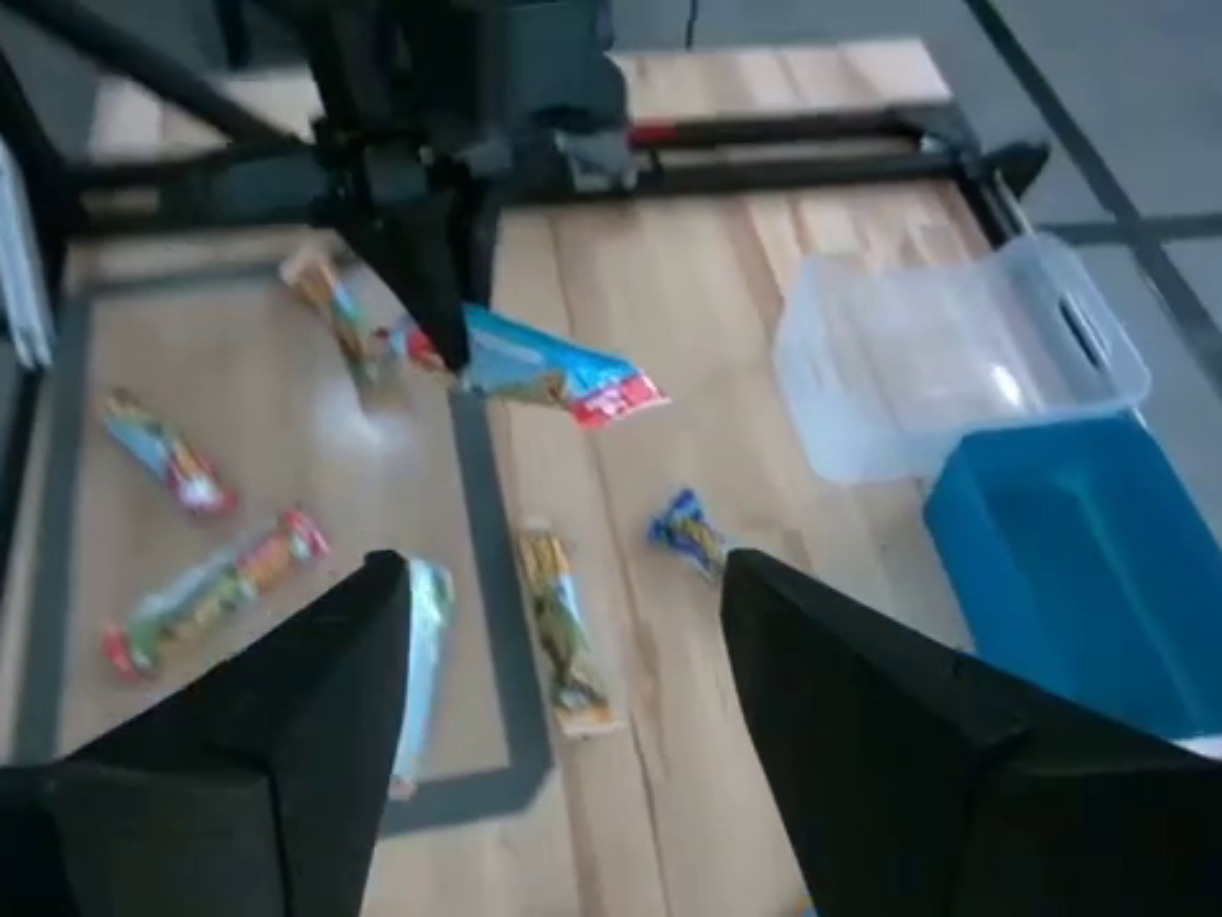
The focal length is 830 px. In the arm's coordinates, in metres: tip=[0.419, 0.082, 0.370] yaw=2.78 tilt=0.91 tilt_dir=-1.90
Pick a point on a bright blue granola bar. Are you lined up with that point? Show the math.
Bright blue granola bar: at (538, 370)
Where the gripper would land if it went straight down: (556, 869)
Offset right in the picture: about -0.006 m
Offset up in the picture: about 0.131 m
Picture right, in the arm's axes = (cos(yaw), sin(yaw)) = (cos(2.78), sin(2.78)) = (-0.935, 0.354)
Picture up, in the arm's axes = (-sin(yaw), cos(yaw)) = (-0.354, -0.935)
Move = offset right * picture right + offset up * picture up = -0.006 * (-0.935, 0.354) + 0.131 * (-0.354, -0.935) = (-0.041, -0.125) m
New position = tip + move = (0.419, 0.082) + (-0.041, -0.125) = (0.378, -0.043) m
Distance to move = sqrt((-0.041)^2 + (-0.125)^2) = 0.132 m
Lined up (within 0.02 m)? 0.132 >= 0.02, so no
